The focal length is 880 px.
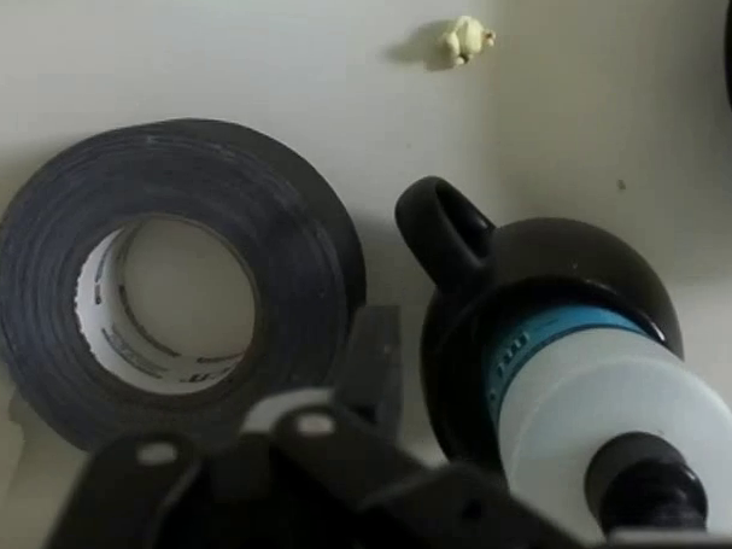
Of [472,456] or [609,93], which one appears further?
[609,93]

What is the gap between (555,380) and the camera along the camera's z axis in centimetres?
22.6

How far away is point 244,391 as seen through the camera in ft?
1.269

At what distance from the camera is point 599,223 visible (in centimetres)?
39.3

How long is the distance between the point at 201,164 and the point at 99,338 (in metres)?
0.095

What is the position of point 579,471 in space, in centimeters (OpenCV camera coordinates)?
(5.4, 4.9, 21.9)

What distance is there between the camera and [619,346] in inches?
9.19

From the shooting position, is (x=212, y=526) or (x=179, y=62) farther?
(x=179, y=62)

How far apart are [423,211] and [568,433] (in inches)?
4.85

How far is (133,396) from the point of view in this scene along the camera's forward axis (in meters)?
0.396

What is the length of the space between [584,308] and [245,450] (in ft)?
0.633

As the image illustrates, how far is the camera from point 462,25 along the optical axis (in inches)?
14.65

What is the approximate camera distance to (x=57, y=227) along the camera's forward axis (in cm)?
38.4

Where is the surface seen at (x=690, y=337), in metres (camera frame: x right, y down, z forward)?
(0.151, 0.029, 0.399)

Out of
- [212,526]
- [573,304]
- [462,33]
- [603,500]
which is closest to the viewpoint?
[212,526]

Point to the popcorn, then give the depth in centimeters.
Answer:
[469, 40], 37.2 centimeters

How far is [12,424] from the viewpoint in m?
0.439

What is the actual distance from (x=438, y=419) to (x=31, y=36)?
258 millimetres

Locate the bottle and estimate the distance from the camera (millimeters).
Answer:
(612, 393), 220 millimeters
